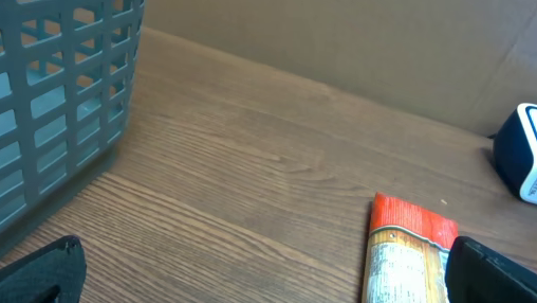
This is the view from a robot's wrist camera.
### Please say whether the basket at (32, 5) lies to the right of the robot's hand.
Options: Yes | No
No

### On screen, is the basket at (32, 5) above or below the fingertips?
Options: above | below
above

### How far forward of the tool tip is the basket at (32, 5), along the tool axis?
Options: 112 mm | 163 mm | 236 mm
112 mm

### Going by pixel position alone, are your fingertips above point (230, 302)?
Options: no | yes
yes

